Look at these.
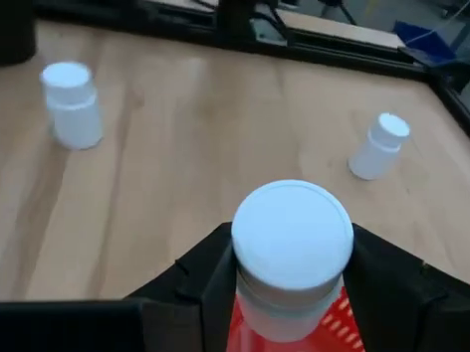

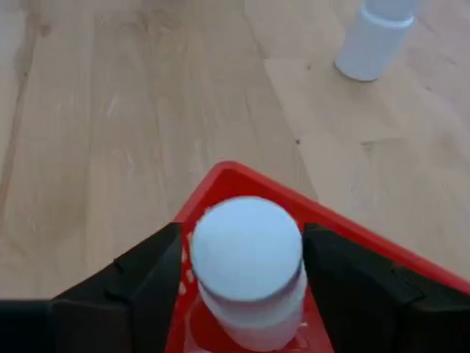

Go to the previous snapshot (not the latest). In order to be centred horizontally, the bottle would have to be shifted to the left.
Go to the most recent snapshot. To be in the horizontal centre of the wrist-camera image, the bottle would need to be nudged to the left.
